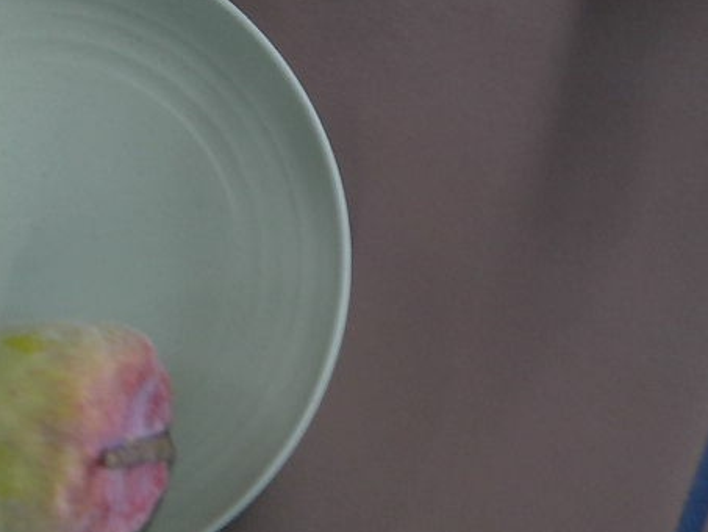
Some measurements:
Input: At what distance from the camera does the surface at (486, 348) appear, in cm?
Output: ~27.2 centimetres
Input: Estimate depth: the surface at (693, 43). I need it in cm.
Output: ~27.2 centimetres
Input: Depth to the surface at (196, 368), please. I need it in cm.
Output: ~26.0 centimetres
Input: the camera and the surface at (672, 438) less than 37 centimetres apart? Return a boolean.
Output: true
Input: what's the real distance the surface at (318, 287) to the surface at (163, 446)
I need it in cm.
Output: ~7.4 centimetres
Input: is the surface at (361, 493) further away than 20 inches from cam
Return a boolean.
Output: false
